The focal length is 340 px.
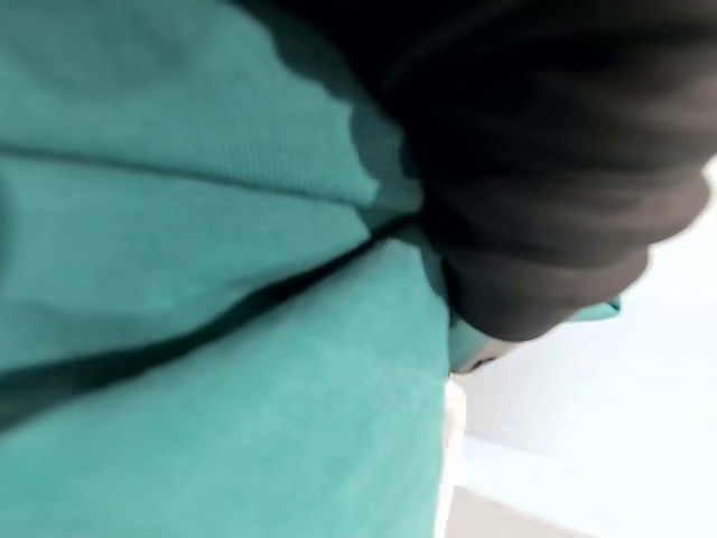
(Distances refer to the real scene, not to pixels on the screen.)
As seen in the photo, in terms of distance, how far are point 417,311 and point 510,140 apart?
0.04m

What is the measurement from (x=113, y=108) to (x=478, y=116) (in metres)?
0.06

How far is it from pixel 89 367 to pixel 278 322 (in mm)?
28

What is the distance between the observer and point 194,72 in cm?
5.6

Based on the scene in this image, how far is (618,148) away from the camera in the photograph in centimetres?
6.5

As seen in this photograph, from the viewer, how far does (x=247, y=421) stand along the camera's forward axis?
0.175 feet

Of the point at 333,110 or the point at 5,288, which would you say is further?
the point at 333,110

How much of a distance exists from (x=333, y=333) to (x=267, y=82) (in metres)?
0.05

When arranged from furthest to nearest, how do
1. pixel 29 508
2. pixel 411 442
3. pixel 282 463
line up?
pixel 411 442 > pixel 282 463 > pixel 29 508

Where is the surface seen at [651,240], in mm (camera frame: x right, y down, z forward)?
(68, -9, 81)

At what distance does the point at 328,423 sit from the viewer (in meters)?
0.07

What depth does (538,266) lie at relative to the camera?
0.08 m

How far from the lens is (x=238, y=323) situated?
0.07m

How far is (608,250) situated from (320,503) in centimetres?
8.3

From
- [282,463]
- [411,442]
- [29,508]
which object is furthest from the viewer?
[411,442]

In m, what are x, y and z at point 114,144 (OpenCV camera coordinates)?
(-0.039, -0.021, 0.052)

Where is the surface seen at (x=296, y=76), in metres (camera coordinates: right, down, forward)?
(-0.013, -0.038, 0.064)

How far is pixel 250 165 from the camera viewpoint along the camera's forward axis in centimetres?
6.4

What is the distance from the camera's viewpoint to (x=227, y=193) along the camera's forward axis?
0.06 m

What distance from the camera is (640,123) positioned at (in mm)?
61

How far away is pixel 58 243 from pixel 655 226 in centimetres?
11.5

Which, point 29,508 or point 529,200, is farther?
point 529,200

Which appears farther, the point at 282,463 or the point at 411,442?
the point at 411,442
